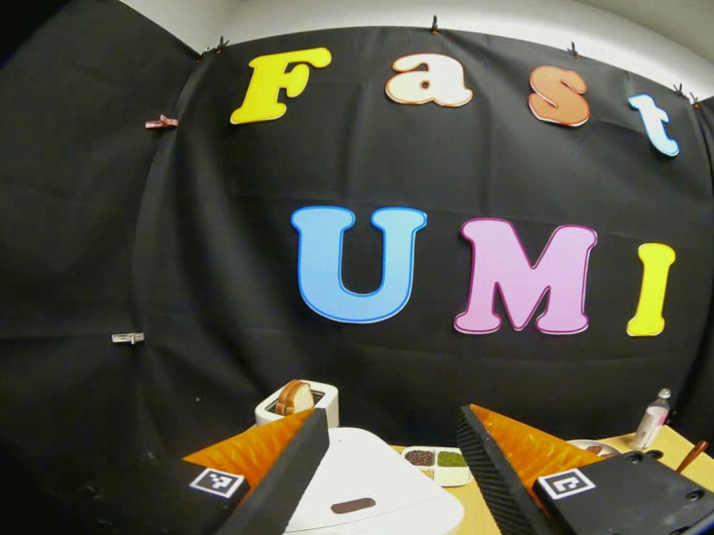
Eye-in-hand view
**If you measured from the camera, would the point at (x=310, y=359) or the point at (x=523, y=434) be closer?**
the point at (x=523, y=434)

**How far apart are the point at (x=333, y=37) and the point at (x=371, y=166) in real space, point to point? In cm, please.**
around 60.6 cm

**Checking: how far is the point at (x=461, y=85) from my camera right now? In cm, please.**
around 68.9 cm

